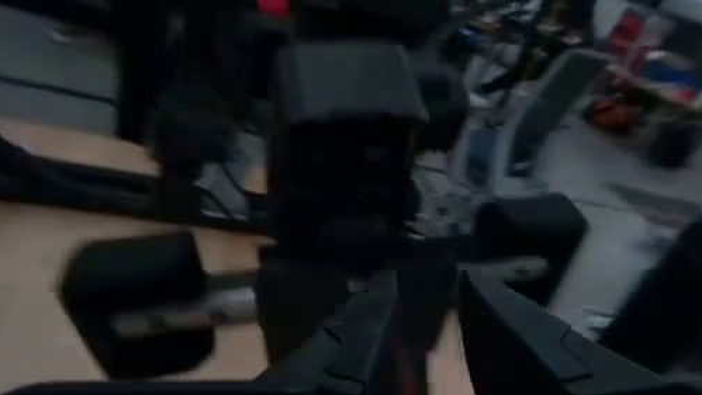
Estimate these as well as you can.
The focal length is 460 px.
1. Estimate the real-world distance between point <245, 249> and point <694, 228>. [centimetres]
Around 75.0 cm.
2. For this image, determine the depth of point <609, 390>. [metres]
Roughly 0.052 m.
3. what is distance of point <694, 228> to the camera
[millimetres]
Maybe 749 mm.
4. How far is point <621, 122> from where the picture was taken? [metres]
Approximately 4.976 m.
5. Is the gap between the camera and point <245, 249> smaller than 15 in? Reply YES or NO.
NO
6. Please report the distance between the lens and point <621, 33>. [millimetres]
About 4746 mm.
